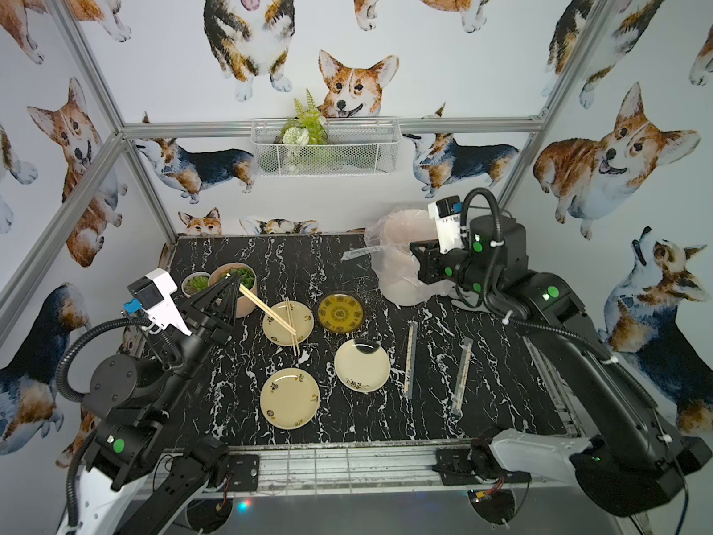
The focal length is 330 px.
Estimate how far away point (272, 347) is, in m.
0.96
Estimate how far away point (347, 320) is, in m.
1.00
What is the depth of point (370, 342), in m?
0.95
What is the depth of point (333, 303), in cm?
104.8
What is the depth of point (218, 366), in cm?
92.3
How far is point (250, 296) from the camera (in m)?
0.54
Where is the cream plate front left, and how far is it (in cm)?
(288, 395), 85.7 cm
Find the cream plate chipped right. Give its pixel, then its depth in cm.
(372, 369), 89.7 cm
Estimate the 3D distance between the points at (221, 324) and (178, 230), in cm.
89.1
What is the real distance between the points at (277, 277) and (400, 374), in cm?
49.0
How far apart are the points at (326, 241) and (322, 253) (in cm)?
6.1
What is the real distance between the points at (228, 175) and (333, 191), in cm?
35.5
